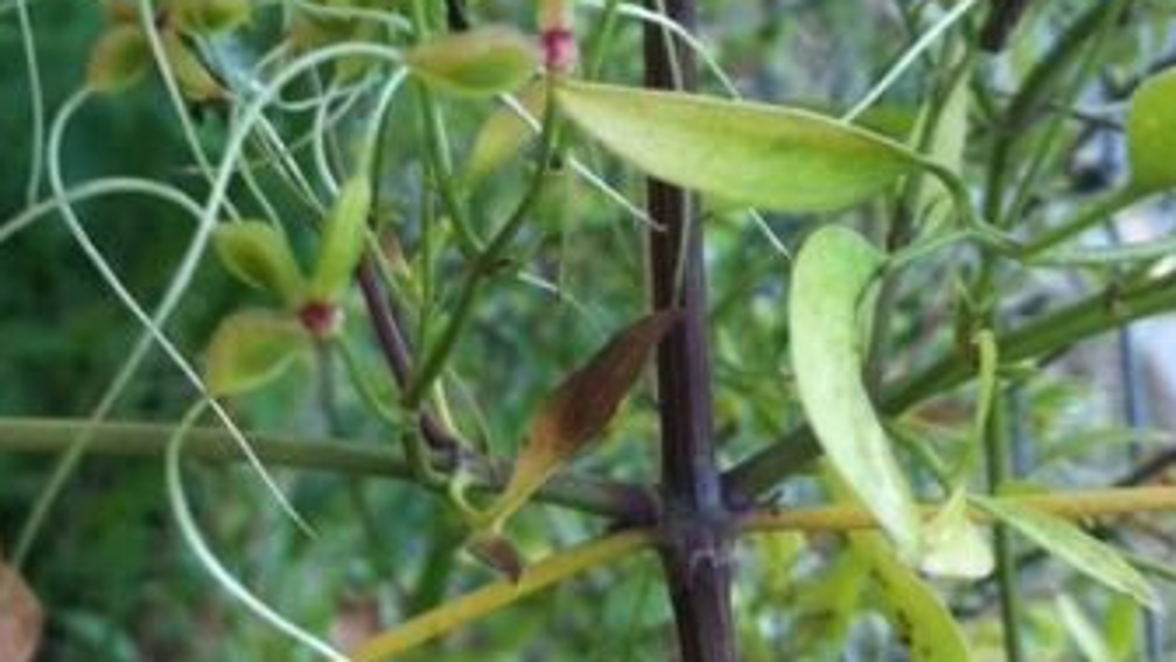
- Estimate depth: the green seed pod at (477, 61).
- 0.209 metres
